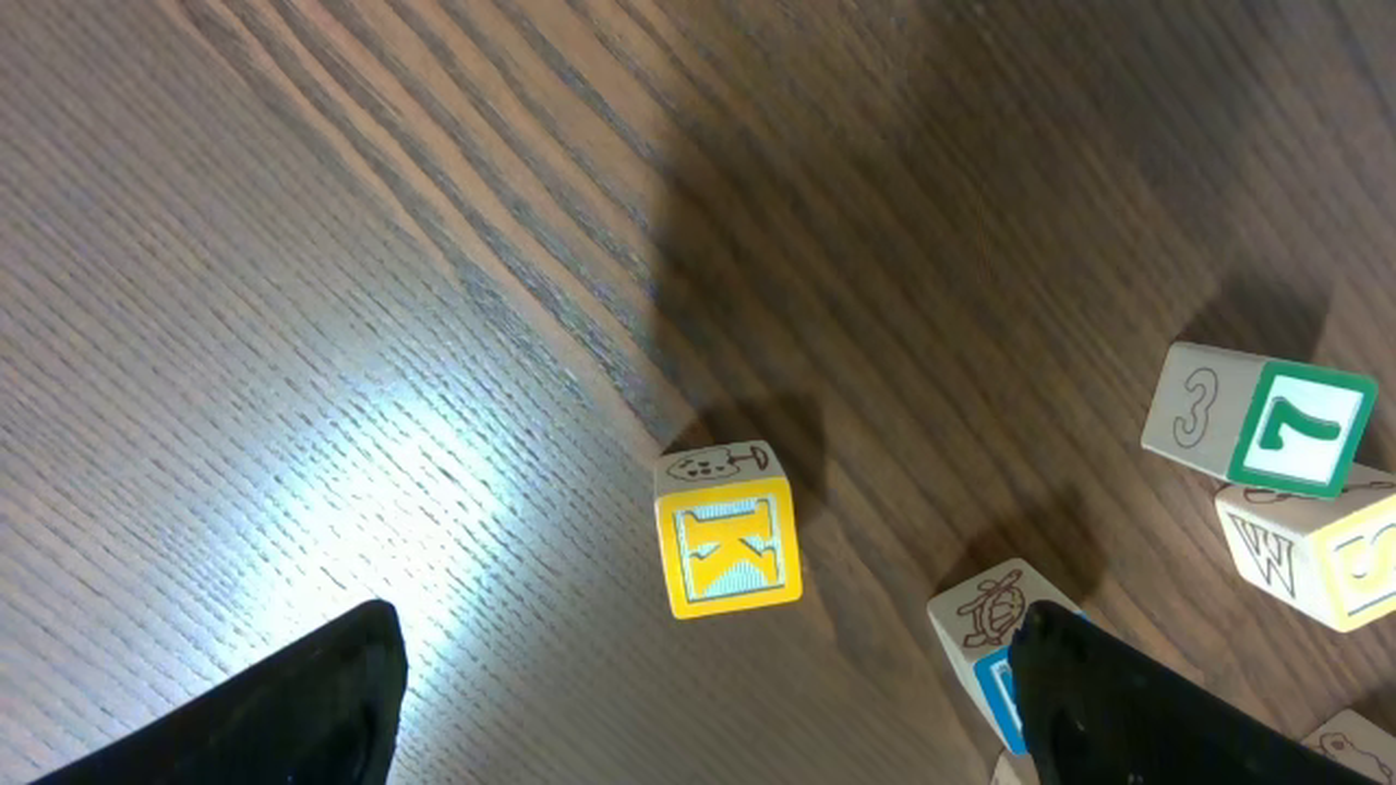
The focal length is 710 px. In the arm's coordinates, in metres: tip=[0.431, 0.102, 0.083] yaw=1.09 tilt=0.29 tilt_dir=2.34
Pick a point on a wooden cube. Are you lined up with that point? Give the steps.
Wooden cube: at (725, 509)
Spot straight below the gripper: (672, 500)
Error right in the picture ≈ 0.011 m
Error up in the picture ≈ -0.002 m
Picture right, in the arm's axes = (cos(yaw), sin(yaw)) = (cos(1.09), sin(1.09)) = (0.462, 0.887)
Picture up, in the arm's axes = (-sin(yaw), cos(yaw)) = (-0.887, 0.462)
Move = error right × picture right + error up × picture up = 0.011 × (0.462, 0.887) + (-0.002) × (-0.887, 0.462) = (0.007, 0.009) m
Goal = tip + move = (0.431, 0.102) + (0.007, 0.009) = (0.438, 0.111) m
Length of the move = √(0.007² + 0.009²) = 0.011 m
Lined up (within 0.02 m)? 0.011 < 0.02, so yes
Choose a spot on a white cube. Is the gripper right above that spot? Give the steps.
White cube: at (976, 611)
Spot straight below the gripper: (672, 500)
Error right in the picture ≈ 0.080 m
Error up in the picture ≈ -0.036 m
Picture right, in the arm's axes = (cos(yaw), sin(yaw)) = (cos(1.09), sin(1.09)) = (0.462, 0.887)
Picture up, in the arm's axes = (-sin(yaw), cos(yaw)) = (-0.887, 0.462)
Move = error right × picture right + error up × picture up = 0.080 × (0.462, 0.887) + (-0.036) × (-0.887, 0.462) = (0.069, 0.054) m
Goal = tip + move = (0.431, 0.102) + (0.069, 0.054) = (0.500, 0.156) m
Length of the move = √(0.069² + 0.054²) = 0.088 m
Lined up (within 0.02 m)? 0.088 ≥ 0.02, so no
